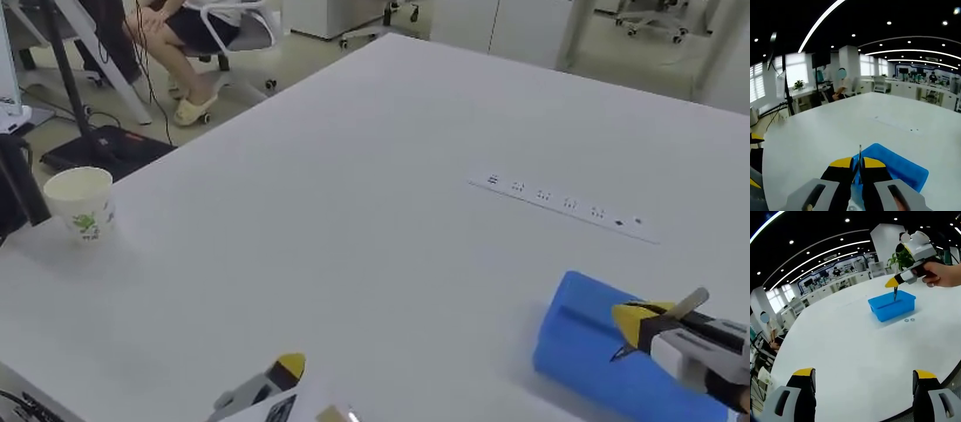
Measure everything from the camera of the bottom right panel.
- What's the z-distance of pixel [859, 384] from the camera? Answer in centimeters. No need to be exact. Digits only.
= 16
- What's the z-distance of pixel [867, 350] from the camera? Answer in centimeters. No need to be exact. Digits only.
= 24
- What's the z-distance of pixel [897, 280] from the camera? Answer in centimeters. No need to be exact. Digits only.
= 22
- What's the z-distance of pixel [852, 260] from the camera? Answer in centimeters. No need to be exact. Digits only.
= 485
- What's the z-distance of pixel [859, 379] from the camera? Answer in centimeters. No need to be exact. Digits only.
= 17
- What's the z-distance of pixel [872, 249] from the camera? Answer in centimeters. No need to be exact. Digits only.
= 476
